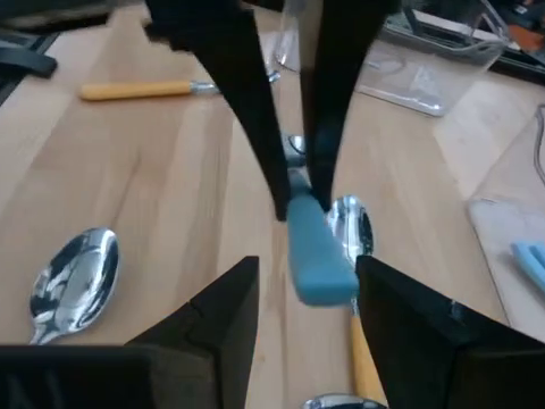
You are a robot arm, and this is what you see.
The spoon at <76, 282> — how wide is it in reality? approx. 3.9 centimetres
